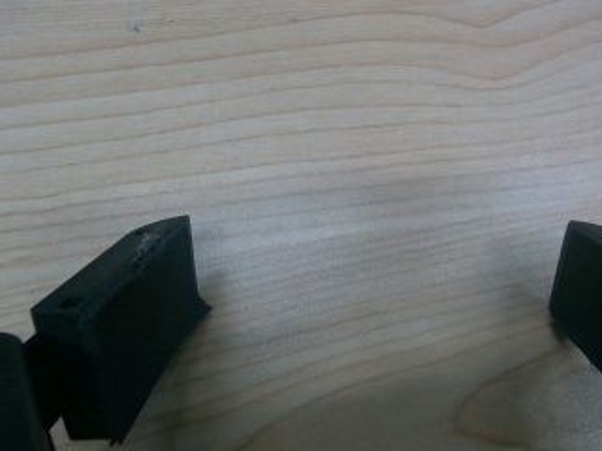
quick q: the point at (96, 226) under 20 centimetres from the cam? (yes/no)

Yes.

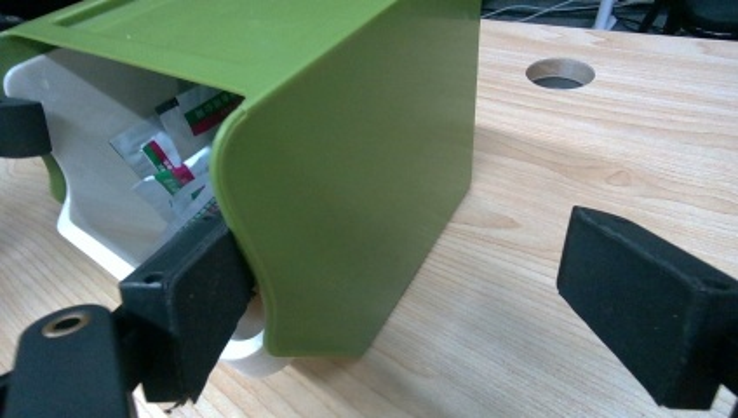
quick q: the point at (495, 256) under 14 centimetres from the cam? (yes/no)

No.

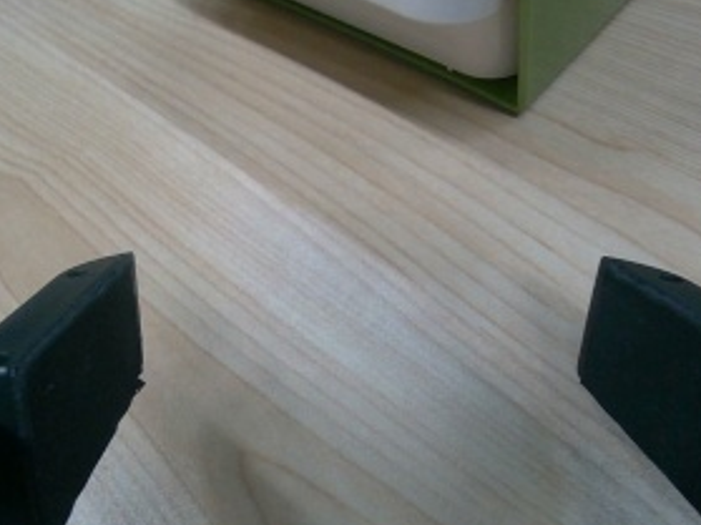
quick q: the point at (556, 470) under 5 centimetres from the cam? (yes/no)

No.

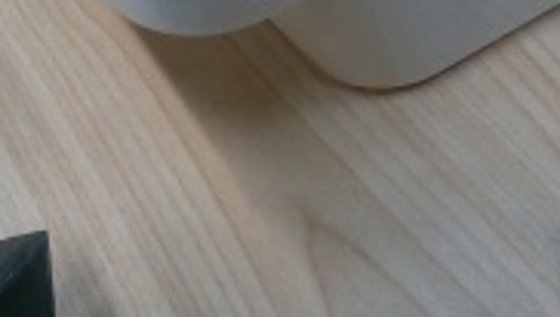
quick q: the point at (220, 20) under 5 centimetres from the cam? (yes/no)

No.

